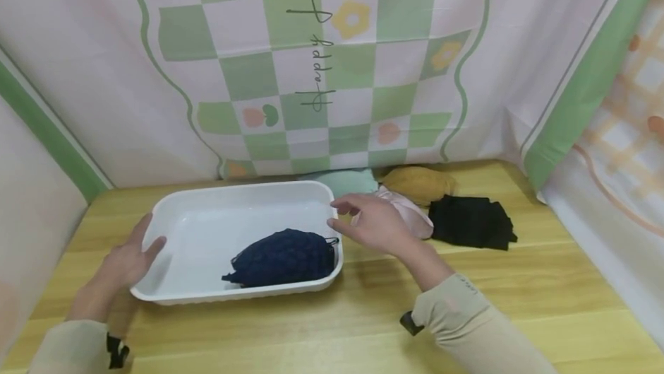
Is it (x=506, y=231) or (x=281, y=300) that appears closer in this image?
(x=281, y=300)

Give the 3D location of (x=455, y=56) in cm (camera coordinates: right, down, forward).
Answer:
(21.4, -25.3, 57.6)

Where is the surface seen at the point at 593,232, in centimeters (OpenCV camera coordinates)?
(48.7, 9.3, 64.5)

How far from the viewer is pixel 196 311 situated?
59.1 cm

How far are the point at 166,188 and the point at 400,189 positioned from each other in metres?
0.57

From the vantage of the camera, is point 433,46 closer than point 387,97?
Yes

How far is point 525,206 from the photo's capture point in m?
0.73

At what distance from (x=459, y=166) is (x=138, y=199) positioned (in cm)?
77.5

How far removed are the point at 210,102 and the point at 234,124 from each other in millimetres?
64

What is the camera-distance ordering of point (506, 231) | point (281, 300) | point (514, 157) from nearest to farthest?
point (281, 300)
point (506, 231)
point (514, 157)

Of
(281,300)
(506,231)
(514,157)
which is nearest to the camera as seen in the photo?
(281,300)

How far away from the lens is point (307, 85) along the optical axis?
23.03 inches

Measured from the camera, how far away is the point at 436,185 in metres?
0.72

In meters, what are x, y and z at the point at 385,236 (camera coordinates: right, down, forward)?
(0.074, 0.076, 0.470)

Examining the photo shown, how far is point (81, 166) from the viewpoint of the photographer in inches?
28.04

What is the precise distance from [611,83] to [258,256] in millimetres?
647

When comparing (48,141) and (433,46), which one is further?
(48,141)

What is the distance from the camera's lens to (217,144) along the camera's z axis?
2.277ft

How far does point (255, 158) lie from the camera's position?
0.72 m

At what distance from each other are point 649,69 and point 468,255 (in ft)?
1.39

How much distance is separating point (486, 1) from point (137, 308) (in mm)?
798

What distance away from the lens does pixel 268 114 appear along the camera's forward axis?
0.62 m

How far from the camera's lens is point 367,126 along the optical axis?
0.67 m
